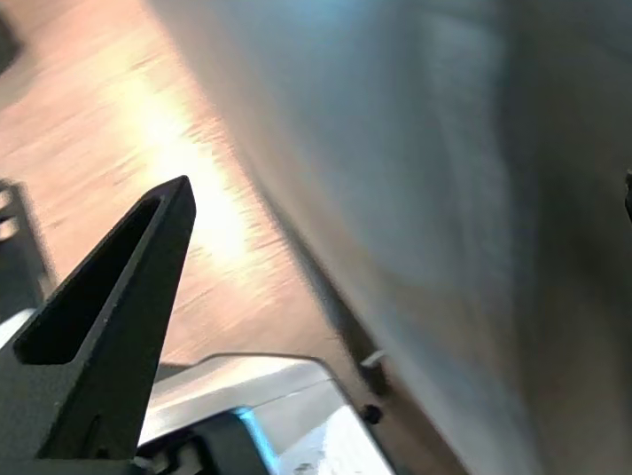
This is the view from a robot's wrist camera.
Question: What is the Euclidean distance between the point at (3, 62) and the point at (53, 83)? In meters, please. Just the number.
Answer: 0.31

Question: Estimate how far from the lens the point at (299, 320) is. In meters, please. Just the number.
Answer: 0.96

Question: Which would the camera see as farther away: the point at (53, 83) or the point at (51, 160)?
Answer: point at (53, 83)

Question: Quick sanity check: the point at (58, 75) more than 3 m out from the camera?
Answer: no

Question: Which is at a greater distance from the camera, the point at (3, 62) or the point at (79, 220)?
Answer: point at (3, 62)

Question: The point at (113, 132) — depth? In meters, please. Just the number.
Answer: 1.48

